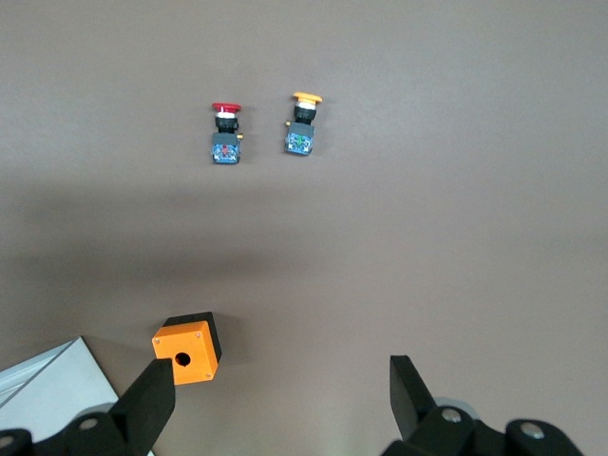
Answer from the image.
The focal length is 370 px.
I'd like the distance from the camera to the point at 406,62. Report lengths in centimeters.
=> The distance between the lens and the point at 406,62 is 48.8 cm.
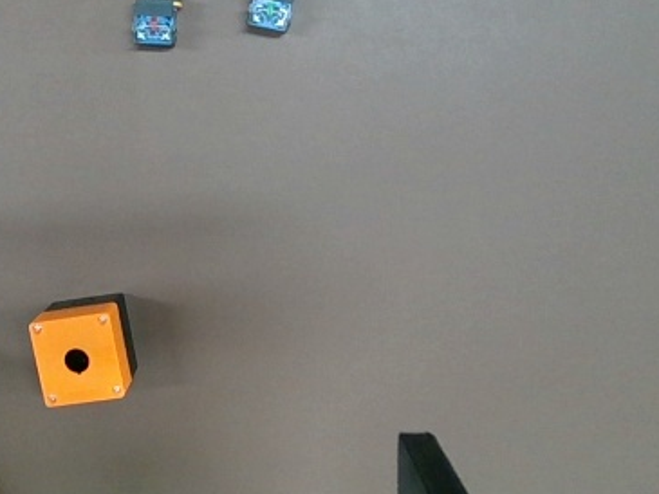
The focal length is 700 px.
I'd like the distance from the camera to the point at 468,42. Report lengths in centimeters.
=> The distance between the lens and the point at 468,42 is 61.8 cm.
